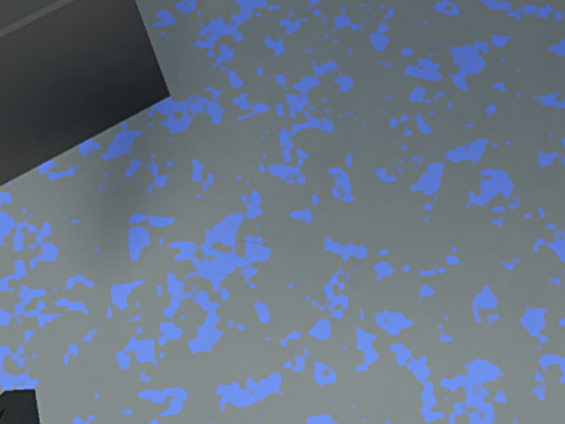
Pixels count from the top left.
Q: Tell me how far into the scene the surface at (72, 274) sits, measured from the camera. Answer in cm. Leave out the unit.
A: 20.9
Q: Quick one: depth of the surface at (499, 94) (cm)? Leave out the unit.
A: 21.7
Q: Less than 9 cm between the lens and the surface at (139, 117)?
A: nope
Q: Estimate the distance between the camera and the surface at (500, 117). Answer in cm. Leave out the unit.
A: 21.5
